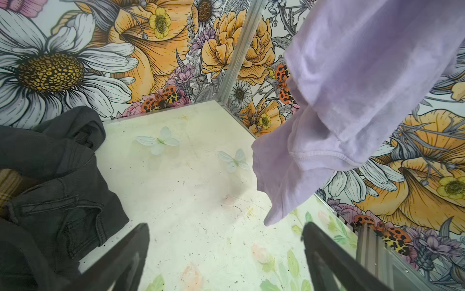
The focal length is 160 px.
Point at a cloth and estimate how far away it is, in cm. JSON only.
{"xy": [347, 88], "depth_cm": 14.8}
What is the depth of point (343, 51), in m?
0.14
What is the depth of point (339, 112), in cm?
14.9
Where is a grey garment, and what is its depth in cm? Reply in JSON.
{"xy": [70, 212], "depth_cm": 23.6}
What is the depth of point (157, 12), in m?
0.40
